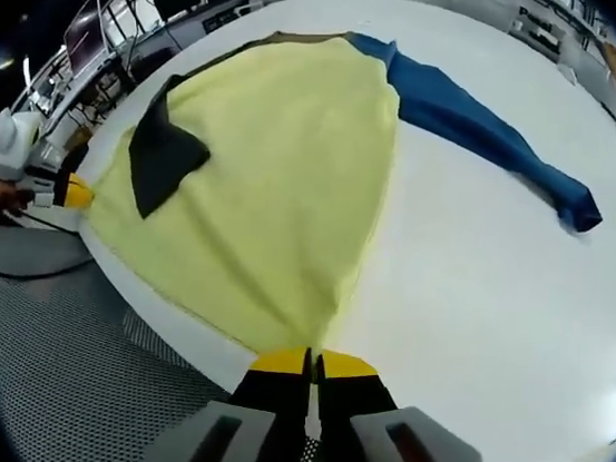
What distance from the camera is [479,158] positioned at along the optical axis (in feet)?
0.51

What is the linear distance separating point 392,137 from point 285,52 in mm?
204

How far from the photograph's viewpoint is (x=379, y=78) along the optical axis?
196 millimetres

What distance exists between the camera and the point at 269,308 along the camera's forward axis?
0.412ft

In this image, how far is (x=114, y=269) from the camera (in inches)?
6.29

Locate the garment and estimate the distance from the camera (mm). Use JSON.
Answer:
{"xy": [274, 186], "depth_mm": 160}

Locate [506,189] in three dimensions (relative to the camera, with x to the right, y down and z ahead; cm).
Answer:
(16.1, -3.6, 13.9)

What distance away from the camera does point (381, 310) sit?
0.12 metres

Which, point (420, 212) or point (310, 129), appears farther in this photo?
point (310, 129)

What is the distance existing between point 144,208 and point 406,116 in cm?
25.1

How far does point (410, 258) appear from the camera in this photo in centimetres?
13.0

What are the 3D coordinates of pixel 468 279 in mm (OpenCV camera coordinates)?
(99, 29, 119)

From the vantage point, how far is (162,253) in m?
0.16

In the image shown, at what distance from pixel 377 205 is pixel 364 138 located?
5.8 centimetres

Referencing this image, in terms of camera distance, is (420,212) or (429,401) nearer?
(429,401)

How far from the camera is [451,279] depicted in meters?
0.12

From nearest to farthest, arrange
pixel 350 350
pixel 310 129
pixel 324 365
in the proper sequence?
pixel 324 365, pixel 350 350, pixel 310 129

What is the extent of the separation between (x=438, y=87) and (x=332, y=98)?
12.7cm
